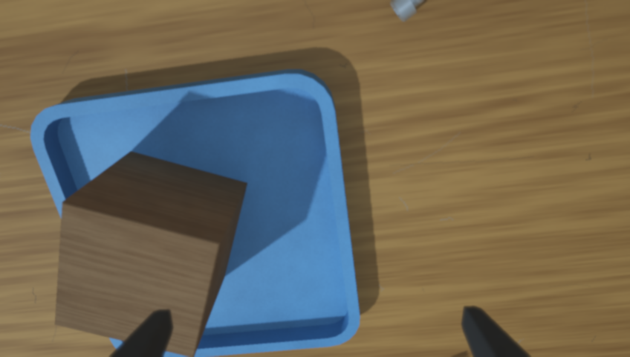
How far forward is the tray at (278, 204), measured from the fingertips along where the gripper points, in centimetres? Leave out the unit. 9.9
Before approaching the surface at (220, 85), how far must I move horizontally and vertically to be lined up, in centimetres? left by 3.7, up by 3.6
Do I correct left or right to get aligned with the surface at (441, 55)? right
Is the surface at (441, 55) higher or lower than the gripper's aim point in the wrist camera, and by what distance, in centimetres? up by 4.6
In a straight line, how far is the cube at (146, 248) from the fingertips, in centimetres? Leave out the unit. 7.5
Robot, is the surface at (449, 201) under 20 cm from your finger tips? yes
